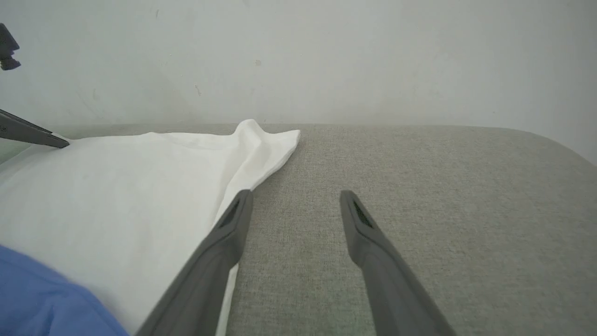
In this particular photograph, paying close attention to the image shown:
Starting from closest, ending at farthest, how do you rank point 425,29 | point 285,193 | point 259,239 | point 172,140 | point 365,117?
1. point 259,239
2. point 285,193
3. point 172,140
4. point 425,29
5. point 365,117

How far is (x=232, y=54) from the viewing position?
38.4cm

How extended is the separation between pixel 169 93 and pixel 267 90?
7.60 inches

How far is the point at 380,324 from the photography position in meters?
0.066

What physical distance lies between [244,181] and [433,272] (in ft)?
0.479

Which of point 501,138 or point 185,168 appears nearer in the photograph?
point 185,168

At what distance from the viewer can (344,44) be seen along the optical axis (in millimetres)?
358

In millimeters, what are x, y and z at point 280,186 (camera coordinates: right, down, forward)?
(-14, 17, 202)

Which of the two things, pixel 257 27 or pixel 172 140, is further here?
pixel 257 27

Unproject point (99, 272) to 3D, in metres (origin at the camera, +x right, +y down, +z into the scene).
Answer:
(-0.123, 0.066, 0.141)

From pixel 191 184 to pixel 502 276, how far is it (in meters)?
0.235

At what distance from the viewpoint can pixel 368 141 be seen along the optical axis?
0.263 meters

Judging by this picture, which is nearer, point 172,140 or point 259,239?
point 259,239

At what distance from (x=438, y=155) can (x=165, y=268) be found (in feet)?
0.859

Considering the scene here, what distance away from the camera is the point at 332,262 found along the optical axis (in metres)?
0.148

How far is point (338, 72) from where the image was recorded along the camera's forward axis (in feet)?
1.278

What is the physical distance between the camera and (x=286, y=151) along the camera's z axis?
228 millimetres

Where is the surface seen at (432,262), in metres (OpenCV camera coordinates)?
(0.088, 0.061, 0.147)

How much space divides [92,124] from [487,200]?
2.338 feet

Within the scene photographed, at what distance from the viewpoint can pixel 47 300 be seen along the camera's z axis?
0.121 m

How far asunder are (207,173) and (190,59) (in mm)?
283

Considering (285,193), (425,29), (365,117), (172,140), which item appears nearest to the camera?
(285,193)

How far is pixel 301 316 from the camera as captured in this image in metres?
0.125
